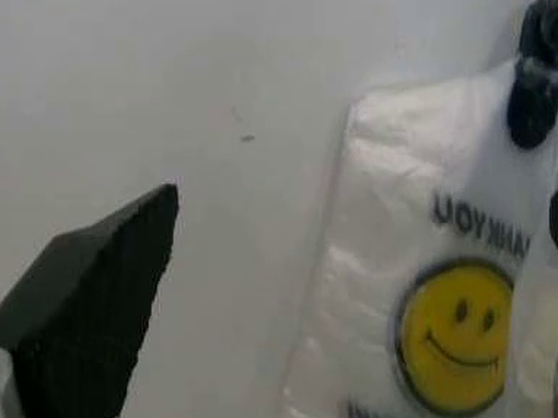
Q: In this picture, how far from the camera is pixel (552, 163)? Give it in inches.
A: Roughly 17.0in.
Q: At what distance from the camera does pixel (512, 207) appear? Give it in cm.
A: Roughly 42.3cm from the viewpoint.
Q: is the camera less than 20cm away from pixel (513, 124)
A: no
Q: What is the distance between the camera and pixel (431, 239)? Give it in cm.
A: It's about 40.9cm away.
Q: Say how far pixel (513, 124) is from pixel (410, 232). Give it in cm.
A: ~11.9cm
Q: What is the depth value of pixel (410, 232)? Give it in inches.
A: I'd estimate 16.2in.
